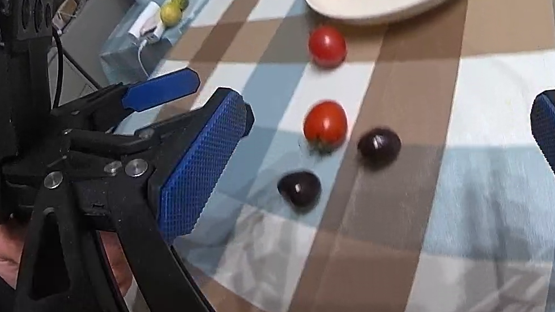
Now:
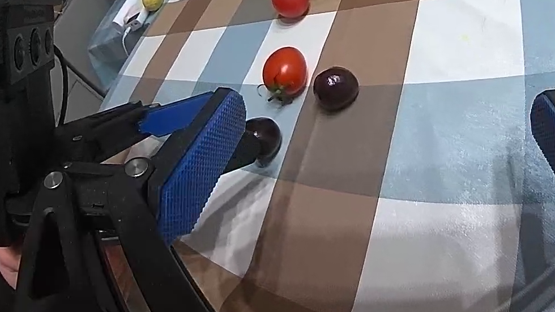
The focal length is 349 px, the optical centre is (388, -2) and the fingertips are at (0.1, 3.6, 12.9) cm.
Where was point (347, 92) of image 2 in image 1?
[391, 152]
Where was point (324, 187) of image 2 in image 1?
[366, 241]
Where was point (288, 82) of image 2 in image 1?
[330, 138]
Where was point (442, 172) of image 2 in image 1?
[483, 232]
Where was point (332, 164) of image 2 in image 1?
[374, 220]
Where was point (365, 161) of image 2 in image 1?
[408, 219]
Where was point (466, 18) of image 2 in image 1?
[508, 82]
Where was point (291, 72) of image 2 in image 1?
[334, 127]
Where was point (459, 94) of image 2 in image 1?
[501, 159]
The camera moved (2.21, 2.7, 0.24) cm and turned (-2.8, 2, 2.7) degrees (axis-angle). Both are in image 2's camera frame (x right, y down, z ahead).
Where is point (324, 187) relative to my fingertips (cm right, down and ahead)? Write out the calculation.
Match in image 1: (366, 241)
Lens distortion: too large to triangulate
Depth by eye ≈ 16.0 cm
Right of the camera ≈ -3.3 cm
Down from the camera ≈ 9.8 cm
From the fingertips = (right, down, depth) - fingertips = (-3.3, 9.8, 16.0) - (0.1, 3.6, 12.9) = (-3.4, 6.2, 3.1) cm
Between the fingers? no
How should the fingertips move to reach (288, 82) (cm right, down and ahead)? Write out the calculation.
Match in image 1: (330, 138)
Lens distortion: too large to triangulate
Depth by eye ≈ 20.5 cm
Right of the camera ≈ -6.2 cm
Down from the camera ≈ 5.2 cm
From the fingertips = (right, down, depth) - fingertips = (-6.2, 5.2, 20.5) - (0.1, 3.6, 12.9) = (-6.3, 1.6, 7.6) cm
Between the fingers? no
